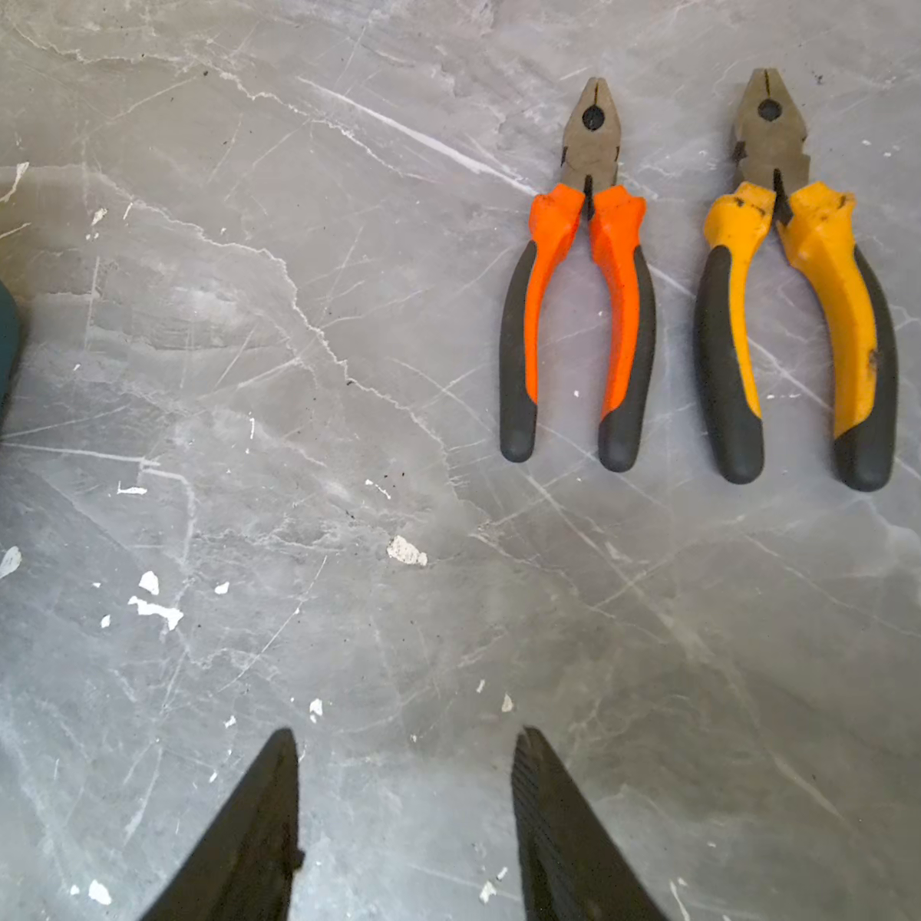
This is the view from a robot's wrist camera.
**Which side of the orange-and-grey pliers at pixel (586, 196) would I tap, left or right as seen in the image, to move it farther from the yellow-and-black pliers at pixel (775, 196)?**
Right.

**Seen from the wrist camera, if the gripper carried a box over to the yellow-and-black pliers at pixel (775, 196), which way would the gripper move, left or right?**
Right.

